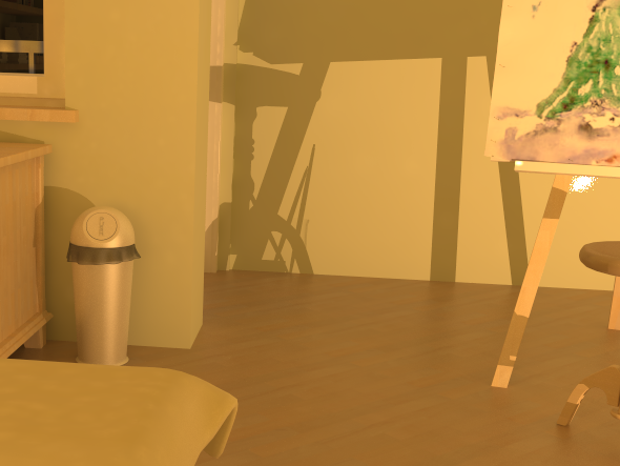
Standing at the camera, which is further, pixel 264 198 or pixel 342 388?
pixel 264 198

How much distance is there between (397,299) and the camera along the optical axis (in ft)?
14.1

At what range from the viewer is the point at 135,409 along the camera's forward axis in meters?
1.55

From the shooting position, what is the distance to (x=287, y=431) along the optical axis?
263cm

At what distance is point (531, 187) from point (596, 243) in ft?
6.33

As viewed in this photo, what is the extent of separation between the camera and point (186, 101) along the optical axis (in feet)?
10.5

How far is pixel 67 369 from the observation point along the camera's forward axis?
5.72ft

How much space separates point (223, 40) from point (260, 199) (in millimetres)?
788

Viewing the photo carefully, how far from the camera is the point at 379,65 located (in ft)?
14.9

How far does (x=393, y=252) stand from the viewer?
470 cm

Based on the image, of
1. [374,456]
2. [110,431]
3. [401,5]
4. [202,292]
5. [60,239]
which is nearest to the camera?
[110,431]

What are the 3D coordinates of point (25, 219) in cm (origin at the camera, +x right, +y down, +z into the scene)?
(-95, -5, 307)

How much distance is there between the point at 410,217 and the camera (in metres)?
4.66

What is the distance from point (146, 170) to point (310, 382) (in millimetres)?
929

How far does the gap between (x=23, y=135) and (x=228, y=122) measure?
58.6 inches

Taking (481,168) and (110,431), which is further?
(481,168)

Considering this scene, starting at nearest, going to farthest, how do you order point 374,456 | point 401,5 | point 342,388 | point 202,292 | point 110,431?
1. point 110,431
2. point 374,456
3. point 342,388
4. point 202,292
5. point 401,5

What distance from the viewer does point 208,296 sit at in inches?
163

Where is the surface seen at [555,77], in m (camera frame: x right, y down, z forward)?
(0.77, -0.49, 3.08)

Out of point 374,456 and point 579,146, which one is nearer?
point 374,456

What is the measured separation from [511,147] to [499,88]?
196 millimetres

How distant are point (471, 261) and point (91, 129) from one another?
86.6 inches

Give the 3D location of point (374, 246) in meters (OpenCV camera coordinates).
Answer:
(0.32, 0.07, 4.70)
